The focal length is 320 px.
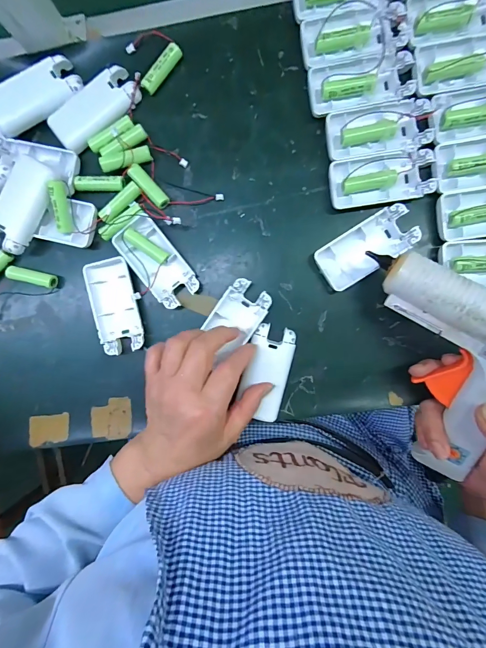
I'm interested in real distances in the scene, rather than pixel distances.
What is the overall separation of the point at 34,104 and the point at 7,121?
3.1 centimetres

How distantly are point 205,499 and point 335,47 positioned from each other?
409 mm

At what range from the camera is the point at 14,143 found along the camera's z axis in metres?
0.335

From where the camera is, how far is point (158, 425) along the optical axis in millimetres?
278

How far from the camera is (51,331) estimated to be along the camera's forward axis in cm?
34.8

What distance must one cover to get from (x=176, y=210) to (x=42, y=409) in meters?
0.259

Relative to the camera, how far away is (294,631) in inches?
6.04

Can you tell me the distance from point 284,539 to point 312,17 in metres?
0.436

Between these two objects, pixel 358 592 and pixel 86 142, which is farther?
pixel 86 142

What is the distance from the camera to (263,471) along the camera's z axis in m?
0.263

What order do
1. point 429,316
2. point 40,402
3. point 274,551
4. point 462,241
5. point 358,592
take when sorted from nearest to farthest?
point 358,592 → point 274,551 → point 429,316 → point 462,241 → point 40,402

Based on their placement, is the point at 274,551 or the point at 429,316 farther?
the point at 429,316

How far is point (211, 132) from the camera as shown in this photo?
1.080 ft

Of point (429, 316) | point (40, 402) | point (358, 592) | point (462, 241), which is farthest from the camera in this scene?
point (40, 402)

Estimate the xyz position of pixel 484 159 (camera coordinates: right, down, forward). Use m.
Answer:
(0.220, -0.151, 0.298)

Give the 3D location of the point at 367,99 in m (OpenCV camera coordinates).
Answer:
(0.119, -0.213, 0.310)

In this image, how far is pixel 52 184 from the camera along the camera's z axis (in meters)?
0.310

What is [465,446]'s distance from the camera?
28.7 cm

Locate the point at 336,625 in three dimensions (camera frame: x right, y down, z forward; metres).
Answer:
(0.045, 0.144, 0.156)

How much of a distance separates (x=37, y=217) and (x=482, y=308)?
1.336 ft

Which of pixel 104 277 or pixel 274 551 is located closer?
pixel 274 551

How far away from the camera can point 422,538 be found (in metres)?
0.225

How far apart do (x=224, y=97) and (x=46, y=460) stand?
1.025 metres
